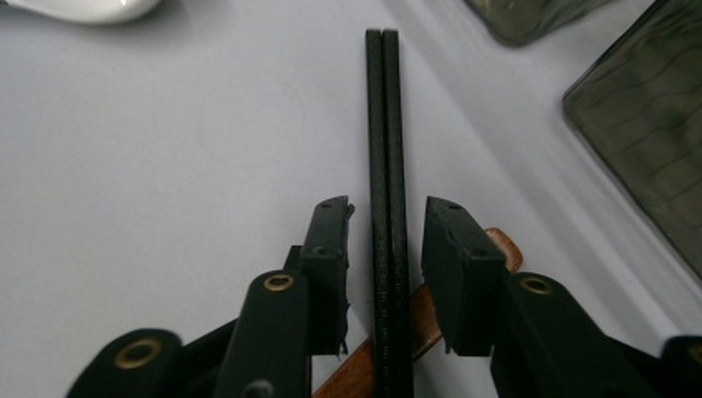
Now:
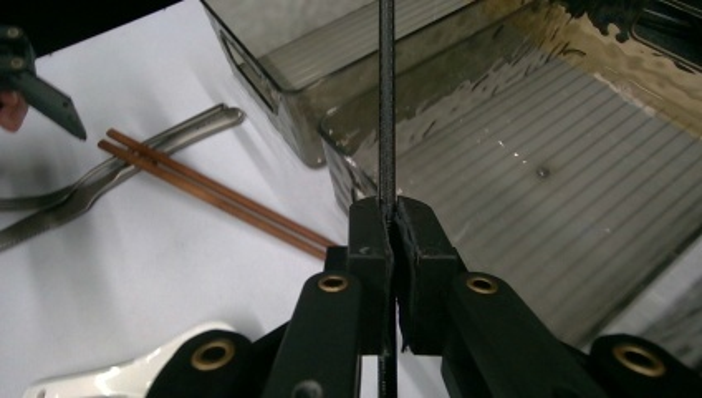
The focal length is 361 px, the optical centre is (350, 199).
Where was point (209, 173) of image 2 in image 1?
out of view
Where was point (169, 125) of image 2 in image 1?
out of view
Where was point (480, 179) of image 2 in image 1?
out of view
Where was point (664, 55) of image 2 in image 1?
out of view
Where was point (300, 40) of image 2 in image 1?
out of view
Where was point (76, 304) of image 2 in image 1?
out of view
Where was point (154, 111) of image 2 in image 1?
out of view
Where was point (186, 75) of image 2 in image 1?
out of view
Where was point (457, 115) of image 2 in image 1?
out of view
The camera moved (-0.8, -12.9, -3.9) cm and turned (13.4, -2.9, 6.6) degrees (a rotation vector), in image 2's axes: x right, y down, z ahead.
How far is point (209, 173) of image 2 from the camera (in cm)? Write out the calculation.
In image 1: out of view, so can't triangulate
Depth ≈ 28.1 cm
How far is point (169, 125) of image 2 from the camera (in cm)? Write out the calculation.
In image 1: out of view, so can't triangulate
Depth ≈ 31.0 cm
